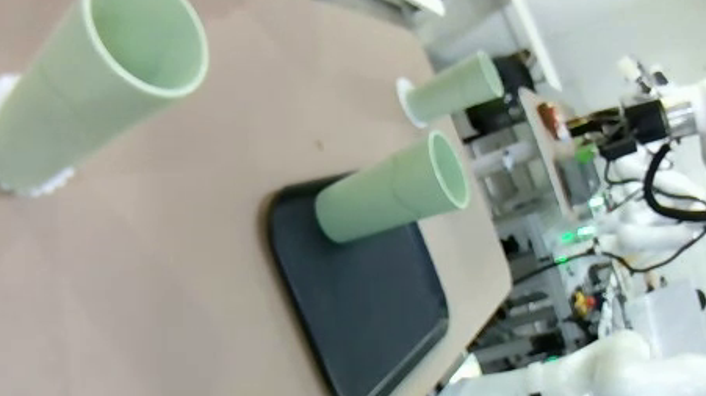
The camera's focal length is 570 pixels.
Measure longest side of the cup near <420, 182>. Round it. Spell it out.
Seventeen centimetres
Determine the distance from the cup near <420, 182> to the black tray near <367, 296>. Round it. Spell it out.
Eighteen centimetres
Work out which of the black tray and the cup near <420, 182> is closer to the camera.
The cup
